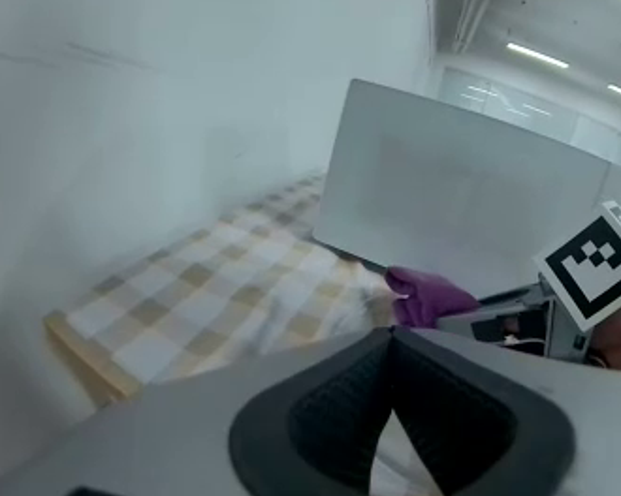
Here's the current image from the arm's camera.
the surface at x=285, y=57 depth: 60 cm
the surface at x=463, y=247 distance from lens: 34 cm
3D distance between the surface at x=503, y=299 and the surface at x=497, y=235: 11 cm
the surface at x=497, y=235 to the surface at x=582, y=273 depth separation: 18 cm
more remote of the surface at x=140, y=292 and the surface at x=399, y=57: the surface at x=399, y=57
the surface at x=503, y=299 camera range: 24 cm
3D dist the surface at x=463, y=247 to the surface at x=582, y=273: 21 cm
